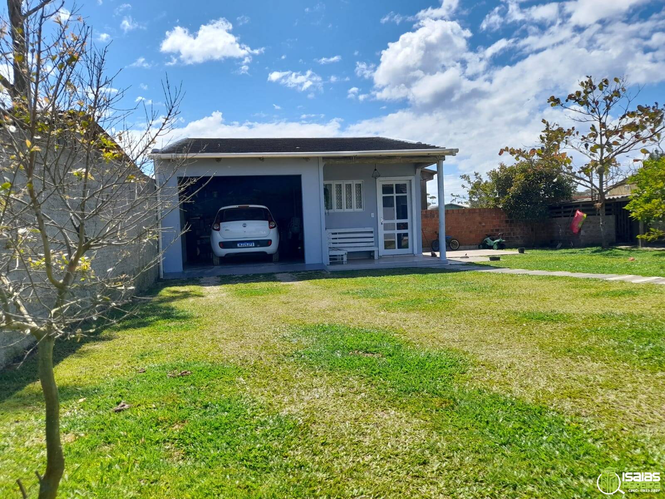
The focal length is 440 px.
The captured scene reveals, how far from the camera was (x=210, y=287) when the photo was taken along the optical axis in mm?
9977

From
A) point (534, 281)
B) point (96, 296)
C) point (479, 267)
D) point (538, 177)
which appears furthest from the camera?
point (538, 177)

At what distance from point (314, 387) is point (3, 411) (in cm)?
237

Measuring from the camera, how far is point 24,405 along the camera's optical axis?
3.49 metres

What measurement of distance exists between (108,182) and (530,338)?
4.45m

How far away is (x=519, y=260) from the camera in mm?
13523

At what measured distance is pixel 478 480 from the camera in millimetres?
2381

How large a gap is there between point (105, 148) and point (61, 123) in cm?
41

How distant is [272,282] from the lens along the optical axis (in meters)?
10.5

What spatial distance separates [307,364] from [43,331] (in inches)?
105

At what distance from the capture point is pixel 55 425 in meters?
2.04

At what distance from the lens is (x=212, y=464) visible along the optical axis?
104 inches

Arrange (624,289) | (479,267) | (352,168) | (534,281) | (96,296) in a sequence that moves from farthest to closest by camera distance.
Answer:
(352,168) → (479,267) → (534,281) → (624,289) → (96,296)

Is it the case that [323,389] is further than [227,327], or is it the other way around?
[227,327]

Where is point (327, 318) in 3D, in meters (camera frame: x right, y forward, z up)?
(-0.07, 6.38, -0.99)

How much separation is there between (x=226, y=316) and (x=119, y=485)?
4.40 metres

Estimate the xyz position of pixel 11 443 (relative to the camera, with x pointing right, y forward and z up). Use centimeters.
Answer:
(-208, 287, -126)

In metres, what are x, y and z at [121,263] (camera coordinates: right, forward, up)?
(-3.99, 8.37, -0.27)

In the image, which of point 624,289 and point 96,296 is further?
point 624,289

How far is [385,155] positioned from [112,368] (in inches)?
403

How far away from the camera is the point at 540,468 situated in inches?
97.2

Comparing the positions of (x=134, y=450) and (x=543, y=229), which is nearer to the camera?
(x=134, y=450)

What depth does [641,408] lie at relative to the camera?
3.08 meters
